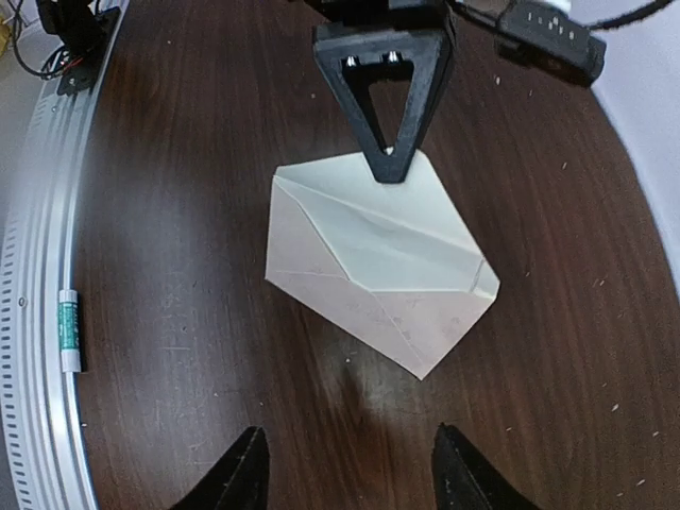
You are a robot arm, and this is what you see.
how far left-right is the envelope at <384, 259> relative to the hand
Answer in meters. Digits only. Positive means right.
+0.019
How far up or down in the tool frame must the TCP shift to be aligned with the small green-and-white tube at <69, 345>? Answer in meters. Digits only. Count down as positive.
+0.103
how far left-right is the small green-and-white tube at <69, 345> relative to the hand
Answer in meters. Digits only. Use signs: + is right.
-0.267
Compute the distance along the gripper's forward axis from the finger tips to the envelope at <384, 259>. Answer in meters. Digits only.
0.115
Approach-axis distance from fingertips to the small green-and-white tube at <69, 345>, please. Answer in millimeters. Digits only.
147
